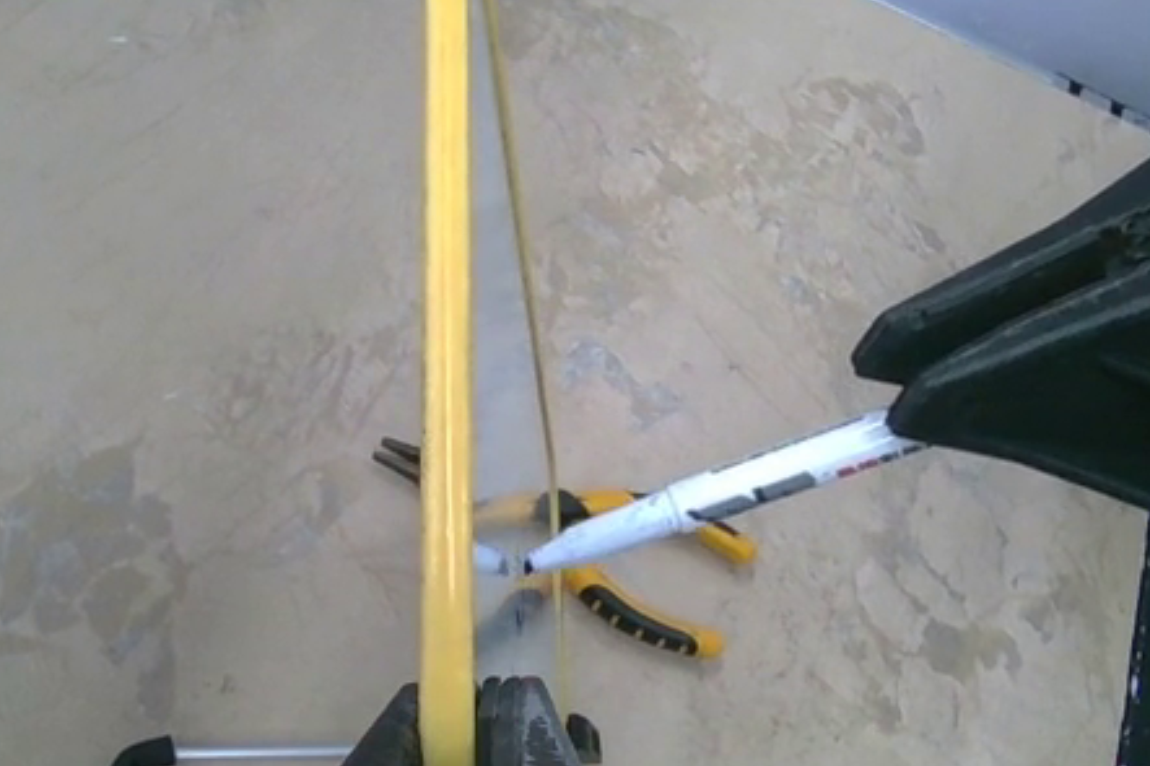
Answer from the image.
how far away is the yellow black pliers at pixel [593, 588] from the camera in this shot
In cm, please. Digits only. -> 44.7
